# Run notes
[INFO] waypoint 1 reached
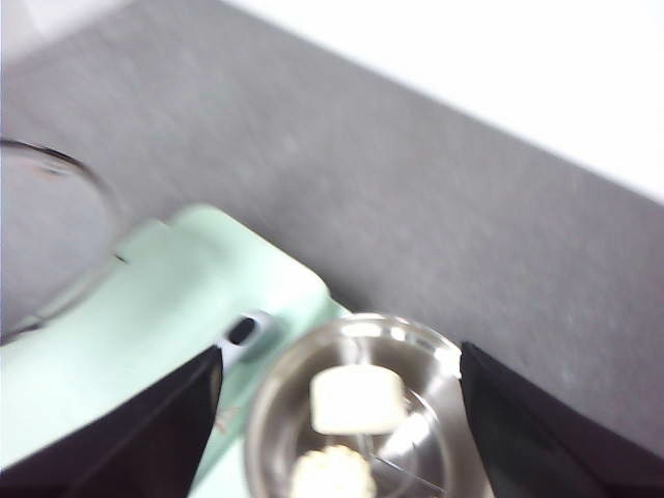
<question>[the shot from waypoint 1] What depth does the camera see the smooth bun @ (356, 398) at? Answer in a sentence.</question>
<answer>The smooth bun @ (356, 398) lies at roughly 29.9 cm from the camera.</answer>
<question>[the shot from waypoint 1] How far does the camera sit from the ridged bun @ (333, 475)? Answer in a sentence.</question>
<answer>Seen from the camera, the ridged bun @ (333, 475) lies at a depth of 27.7 cm.</answer>
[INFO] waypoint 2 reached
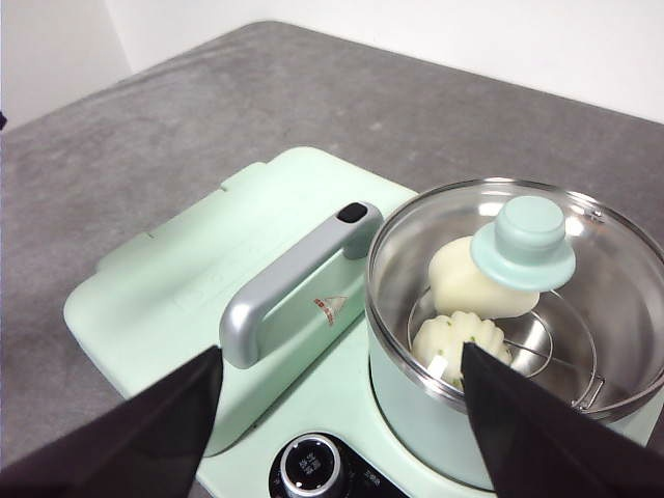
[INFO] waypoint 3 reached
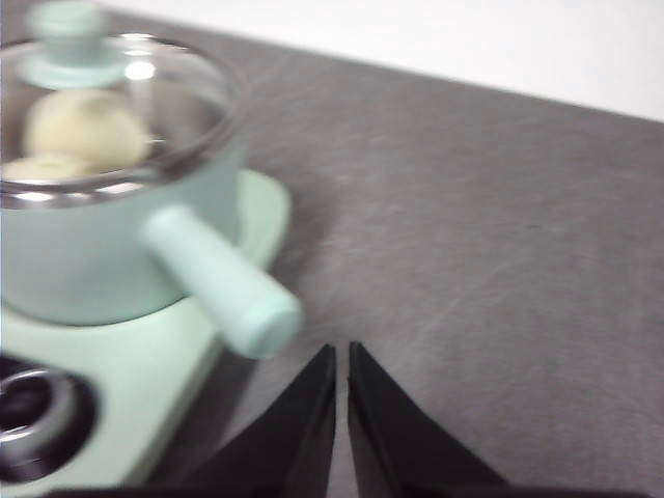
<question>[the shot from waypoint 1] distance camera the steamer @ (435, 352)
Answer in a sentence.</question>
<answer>The camera is separated from the steamer @ (435, 352) by 29.7 cm.</answer>
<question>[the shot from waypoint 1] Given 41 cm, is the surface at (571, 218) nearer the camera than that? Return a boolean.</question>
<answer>false</answer>
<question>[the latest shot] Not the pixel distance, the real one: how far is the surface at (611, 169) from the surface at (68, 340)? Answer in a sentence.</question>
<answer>The actual distance between the surface at (611, 169) and the surface at (68, 340) is close to 54.2 cm.</answer>
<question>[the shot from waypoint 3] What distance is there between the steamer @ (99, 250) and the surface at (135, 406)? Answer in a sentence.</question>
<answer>Going straight from the steamer @ (99, 250) to the surface at (135, 406) covers 7.3 cm.</answer>
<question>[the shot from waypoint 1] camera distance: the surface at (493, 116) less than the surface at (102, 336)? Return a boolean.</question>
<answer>false</answer>
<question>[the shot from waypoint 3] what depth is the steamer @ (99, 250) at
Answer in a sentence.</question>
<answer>Seen from the camera, the steamer @ (99, 250) lies at a depth of 21.4 cm.</answer>
